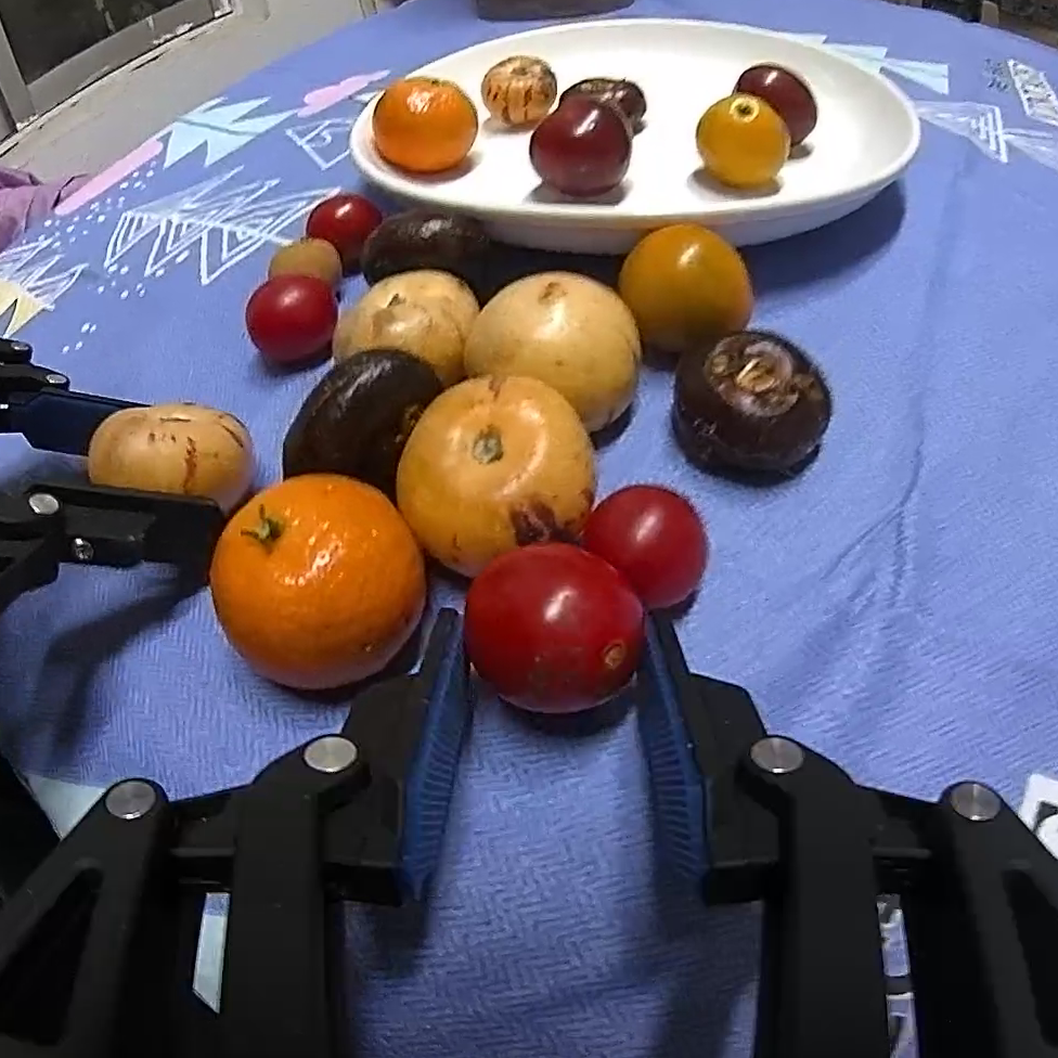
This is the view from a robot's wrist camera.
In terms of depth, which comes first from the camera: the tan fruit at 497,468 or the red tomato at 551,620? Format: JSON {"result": "red tomato"}
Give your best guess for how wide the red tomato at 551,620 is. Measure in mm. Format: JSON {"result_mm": 30}
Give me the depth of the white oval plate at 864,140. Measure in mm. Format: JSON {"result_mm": 252}
